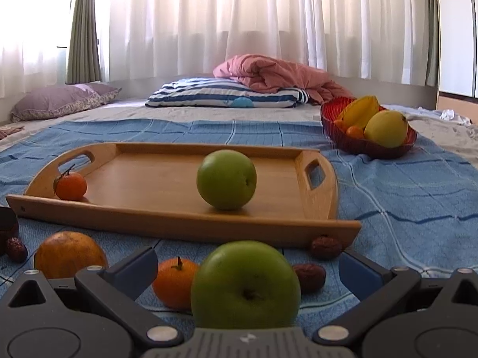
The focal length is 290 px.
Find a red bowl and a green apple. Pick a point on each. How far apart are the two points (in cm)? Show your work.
Red bowl: pixel (368, 148), depth ≈ 51.8 cm
Green apple: pixel (226, 179), depth ≈ 26.6 cm
Gap across the image ≈ 25.1 cm
Depth gap = 51.8 − 26.6 = 25.2 cm
Total distance = √(gap across the image² + depth gap²) = √(25.1² + 25.2²) = 35.6 cm
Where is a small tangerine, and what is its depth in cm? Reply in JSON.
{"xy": [175, 283], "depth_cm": 16.4}
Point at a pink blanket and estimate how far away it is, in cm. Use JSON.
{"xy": [272, 76], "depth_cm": 120.6}
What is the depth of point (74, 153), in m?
0.377
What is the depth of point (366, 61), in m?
1.609
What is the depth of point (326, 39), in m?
1.591
